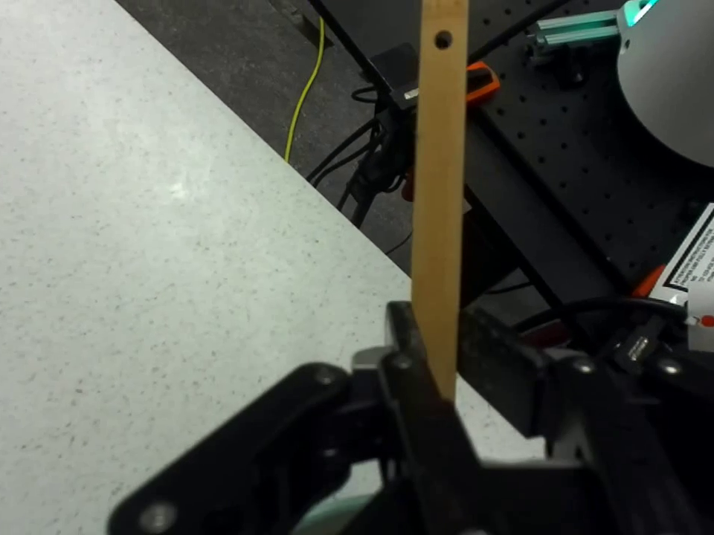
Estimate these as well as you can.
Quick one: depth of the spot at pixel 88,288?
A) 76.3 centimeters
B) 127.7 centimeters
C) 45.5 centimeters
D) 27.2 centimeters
D) 27.2 centimeters
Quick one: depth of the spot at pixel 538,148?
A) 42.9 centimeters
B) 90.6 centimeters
A) 42.9 centimeters
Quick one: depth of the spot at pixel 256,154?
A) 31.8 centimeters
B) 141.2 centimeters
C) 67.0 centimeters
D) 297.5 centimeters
A) 31.8 centimeters
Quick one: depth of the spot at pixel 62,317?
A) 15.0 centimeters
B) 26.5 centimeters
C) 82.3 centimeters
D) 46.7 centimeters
B) 26.5 centimeters
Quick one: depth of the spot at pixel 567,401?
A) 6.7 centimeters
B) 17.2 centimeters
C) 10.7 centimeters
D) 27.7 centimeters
C) 10.7 centimeters
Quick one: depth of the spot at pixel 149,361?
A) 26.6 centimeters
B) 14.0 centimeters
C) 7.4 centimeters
A) 26.6 centimeters
